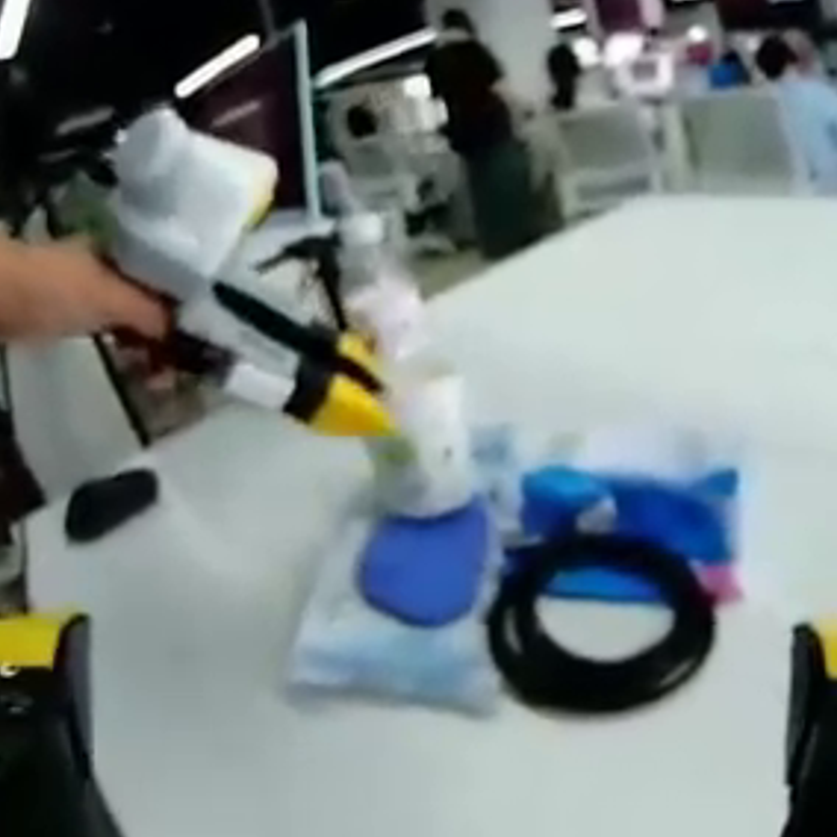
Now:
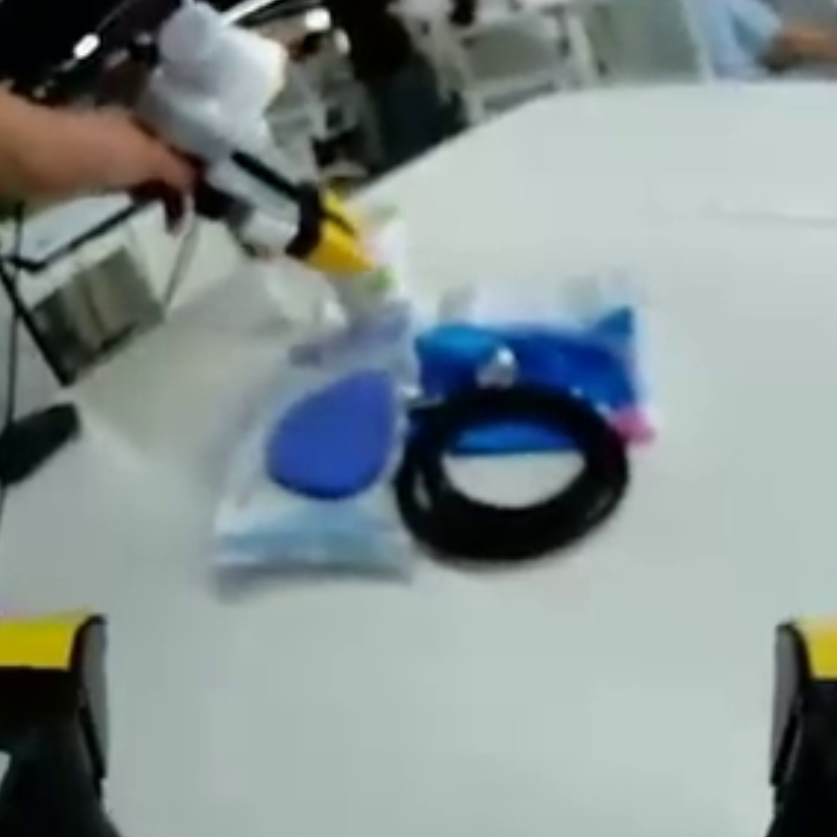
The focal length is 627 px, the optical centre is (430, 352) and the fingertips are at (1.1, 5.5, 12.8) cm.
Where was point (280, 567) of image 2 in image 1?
[364, 690]
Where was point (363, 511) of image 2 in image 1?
[453, 644]
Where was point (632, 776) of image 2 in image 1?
out of view
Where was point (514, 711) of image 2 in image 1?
out of view
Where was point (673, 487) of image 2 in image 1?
[761, 651]
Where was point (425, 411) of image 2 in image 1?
[523, 550]
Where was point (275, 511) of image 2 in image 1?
[362, 632]
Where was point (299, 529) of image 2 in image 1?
[386, 654]
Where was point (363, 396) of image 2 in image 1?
[460, 525]
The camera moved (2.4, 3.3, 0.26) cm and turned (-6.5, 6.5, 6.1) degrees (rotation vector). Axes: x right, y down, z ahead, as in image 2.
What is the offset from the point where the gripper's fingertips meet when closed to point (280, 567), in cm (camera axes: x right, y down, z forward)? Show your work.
Same point in image 1: (364, 690)
Lens distortion: too large to triangulate
Estimated depth: about 28.7 cm
Right of the camera: about -7.3 cm
Down from the camera: about 10.5 cm
From the fingertips = (right, down, depth) - fingertips = (-7.3, 10.5, 28.7) - (1.1, 5.5, 12.8) = (-8.4, 5.0, 15.9) cm
Between the fingers? no
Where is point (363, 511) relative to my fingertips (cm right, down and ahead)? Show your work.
Same point in image 1: (453, 644)
Lens distortion: too large to triangulate
Estimated depth: about 29.8 cm
Right of the camera: about -3.2 cm
Down from the camera: about 7.8 cm
From the fingertips = (right, down, depth) - fingertips = (-3.2, 7.8, 29.8) - (1.1, 5.5, 12.8) = (-4.3, 2.3, 17.0) cm
Between the fingers? no
